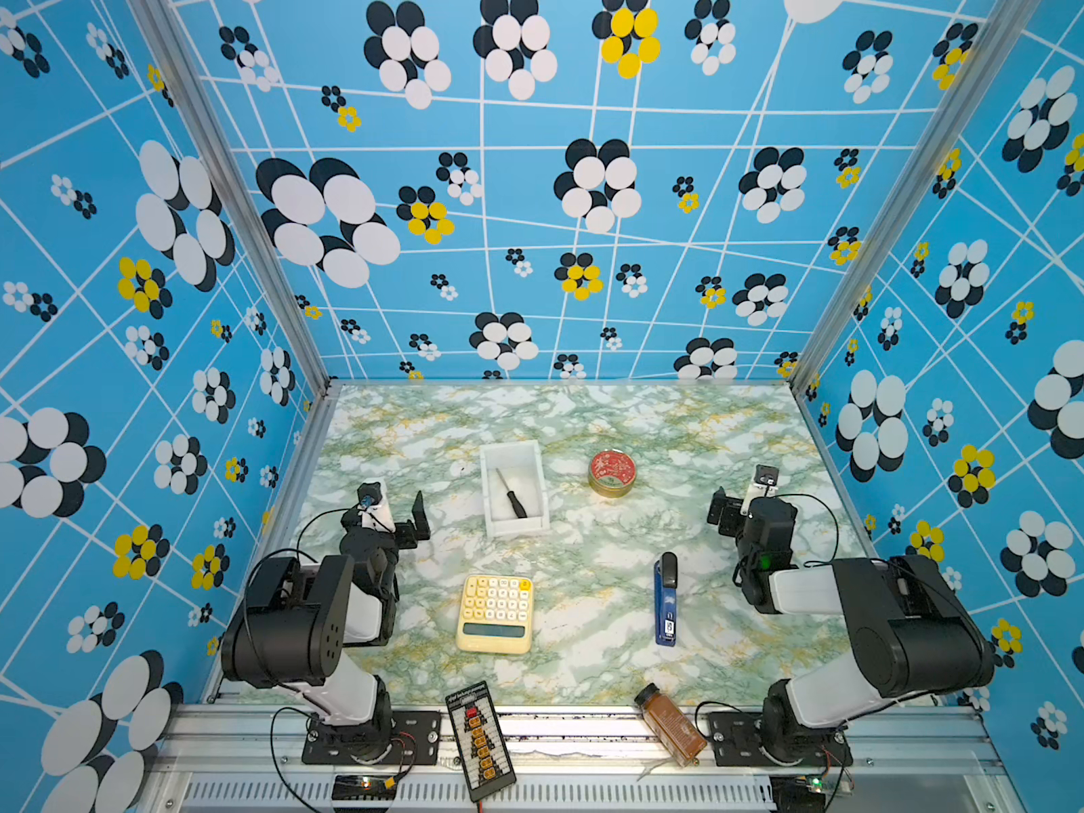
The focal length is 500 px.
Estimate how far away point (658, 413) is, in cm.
116.8
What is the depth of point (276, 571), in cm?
52.0
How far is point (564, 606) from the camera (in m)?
0.88
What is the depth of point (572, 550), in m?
0.95
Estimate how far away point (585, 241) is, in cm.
98.9
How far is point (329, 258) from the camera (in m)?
1.01
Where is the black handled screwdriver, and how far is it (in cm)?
(520, 512), 98.3 cm
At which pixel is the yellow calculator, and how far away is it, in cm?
(496, 610), 85.3 cm
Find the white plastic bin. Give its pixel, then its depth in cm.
(506, 467), 109.5 cm
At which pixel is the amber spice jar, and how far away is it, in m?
(682, 741), 0.712 m
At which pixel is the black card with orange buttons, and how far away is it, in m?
(473, 719), 0.751 m
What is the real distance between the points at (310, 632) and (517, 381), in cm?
84.7
